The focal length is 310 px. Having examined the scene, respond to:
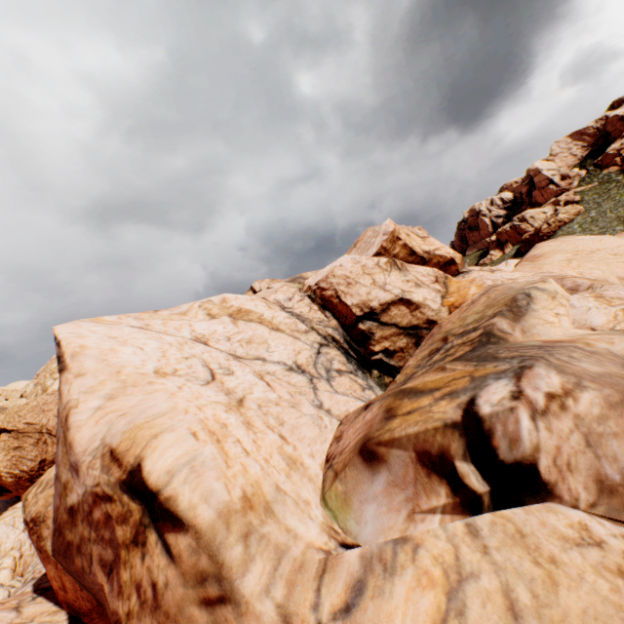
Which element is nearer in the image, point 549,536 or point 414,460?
point 549,536

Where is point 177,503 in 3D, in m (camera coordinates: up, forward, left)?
(-3.45, 5.62, 2.42)

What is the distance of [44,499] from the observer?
1519cm

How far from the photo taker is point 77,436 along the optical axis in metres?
7.17

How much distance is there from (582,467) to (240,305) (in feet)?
46.9

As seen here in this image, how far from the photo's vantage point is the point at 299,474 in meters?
7.85

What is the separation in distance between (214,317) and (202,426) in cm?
908

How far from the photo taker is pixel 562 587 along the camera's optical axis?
14.5 feet

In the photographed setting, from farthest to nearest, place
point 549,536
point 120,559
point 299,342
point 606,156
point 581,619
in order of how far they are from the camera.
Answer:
point 606,156 → point 299,342 → point 120,559 → point 549,536 → point 581,619

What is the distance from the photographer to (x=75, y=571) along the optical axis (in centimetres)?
743

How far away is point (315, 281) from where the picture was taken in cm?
2075

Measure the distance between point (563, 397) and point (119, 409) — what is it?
9441mm

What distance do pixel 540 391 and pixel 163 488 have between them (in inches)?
282

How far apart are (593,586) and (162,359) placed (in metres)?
11.2

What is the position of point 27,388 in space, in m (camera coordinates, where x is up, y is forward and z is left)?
(-15.12, 61.62, 56.14)

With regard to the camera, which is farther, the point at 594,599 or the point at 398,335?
the point at 398,335

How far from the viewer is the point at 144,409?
7.73 m

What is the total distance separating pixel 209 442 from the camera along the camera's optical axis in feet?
22.9

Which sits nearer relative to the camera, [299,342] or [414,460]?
[414,460]

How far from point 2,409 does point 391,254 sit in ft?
248

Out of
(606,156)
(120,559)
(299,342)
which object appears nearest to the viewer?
(120,559)

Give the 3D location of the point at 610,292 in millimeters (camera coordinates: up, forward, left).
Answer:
(738, 12109, -11599)

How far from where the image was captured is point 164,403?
8156mm
